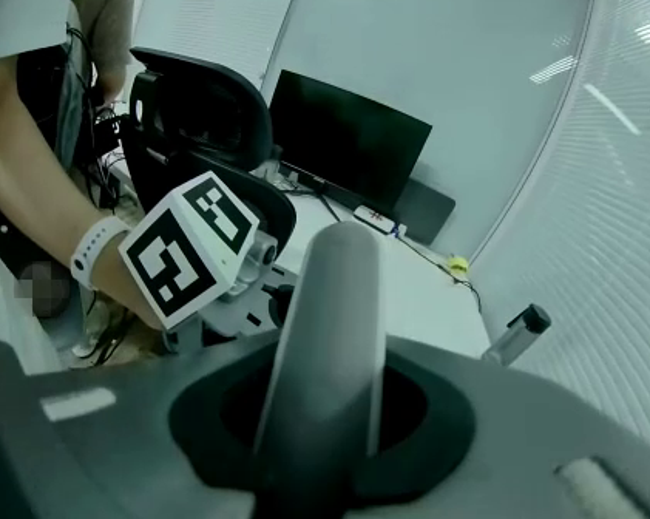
**Question:** Find the depth of pixel (233, 172). In inches, please. Round it.
**Answer:** 12 inches

**Question:** Report the depth value at pixel (173, 227). In inches, please. Round it.
**Answer:** 5 inches

**Question:** Is it more than 70 inches from the camera to pixel (275, 74)?
**Answer:** no

